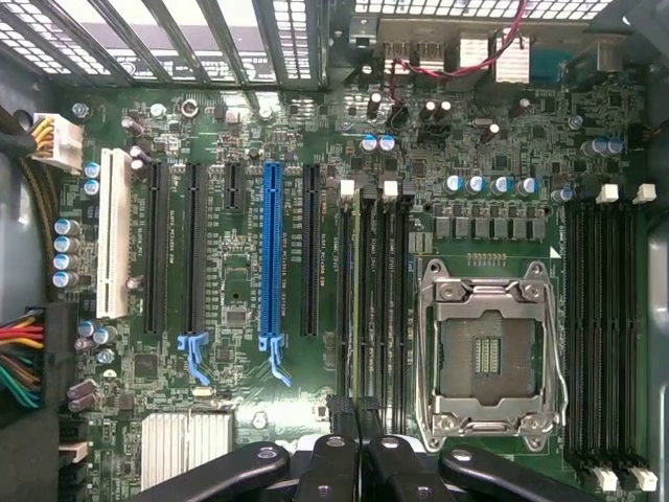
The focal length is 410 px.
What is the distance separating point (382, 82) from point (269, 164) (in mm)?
79

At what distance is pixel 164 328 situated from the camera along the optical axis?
0.222 meters

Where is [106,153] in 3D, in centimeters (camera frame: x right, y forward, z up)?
(-11.7, 21.0, 5.3)

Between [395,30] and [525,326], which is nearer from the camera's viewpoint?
[395,30]

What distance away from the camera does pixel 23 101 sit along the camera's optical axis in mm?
206

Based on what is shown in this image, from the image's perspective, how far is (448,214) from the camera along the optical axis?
22.8 cm

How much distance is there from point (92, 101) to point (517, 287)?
25.6 centimetres

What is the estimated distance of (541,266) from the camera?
0.228 meters

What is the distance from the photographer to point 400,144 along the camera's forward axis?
0.229 metres

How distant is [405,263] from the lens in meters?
0.224

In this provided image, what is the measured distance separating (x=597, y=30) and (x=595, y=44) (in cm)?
1.0

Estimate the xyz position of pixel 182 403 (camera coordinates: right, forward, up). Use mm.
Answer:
(-82, 222, -80)

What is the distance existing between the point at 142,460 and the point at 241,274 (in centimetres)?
10.8

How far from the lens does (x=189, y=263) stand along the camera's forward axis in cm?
21.4

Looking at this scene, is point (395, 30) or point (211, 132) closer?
point (395, 30)

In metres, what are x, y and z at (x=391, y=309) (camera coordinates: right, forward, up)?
(0.031, 0.224, -0.029)

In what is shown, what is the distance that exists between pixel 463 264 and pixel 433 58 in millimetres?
111

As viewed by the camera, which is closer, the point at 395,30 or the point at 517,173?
the point at 395,30

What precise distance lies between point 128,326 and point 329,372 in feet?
0.369

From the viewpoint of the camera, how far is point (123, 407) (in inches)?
8.66

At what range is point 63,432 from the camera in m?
0.215
